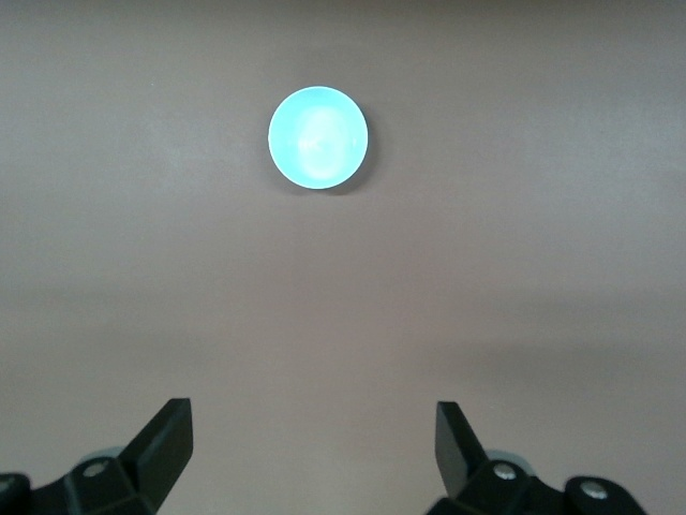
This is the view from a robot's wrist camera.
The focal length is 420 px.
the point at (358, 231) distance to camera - 54.3cm
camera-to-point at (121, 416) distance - 59.5cm
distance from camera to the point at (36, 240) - 57.1cm
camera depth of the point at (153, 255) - 56.3cm
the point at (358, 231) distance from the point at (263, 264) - 13.5cm
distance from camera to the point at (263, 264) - 55.6cm
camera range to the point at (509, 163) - 52.0cm
